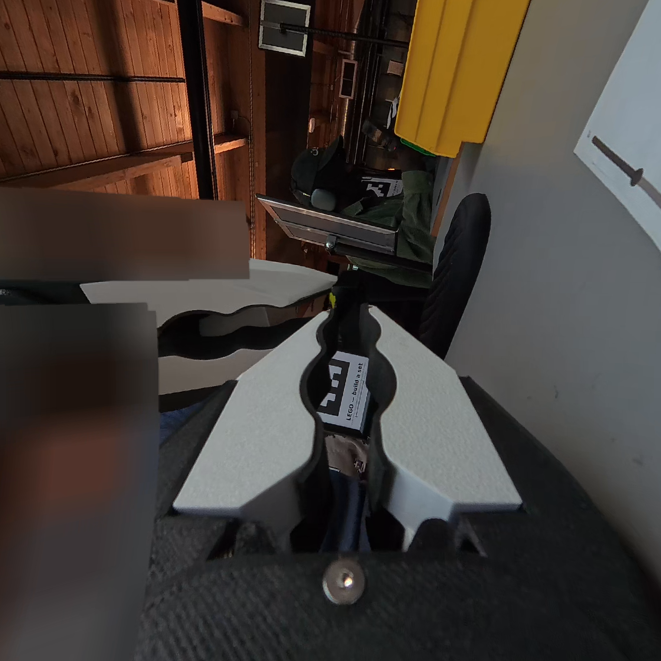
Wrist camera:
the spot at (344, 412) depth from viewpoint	947 mm.
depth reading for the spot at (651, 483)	71 mm.
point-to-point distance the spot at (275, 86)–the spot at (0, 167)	3372 mm.
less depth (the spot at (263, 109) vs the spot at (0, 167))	The spot at (0, 167).
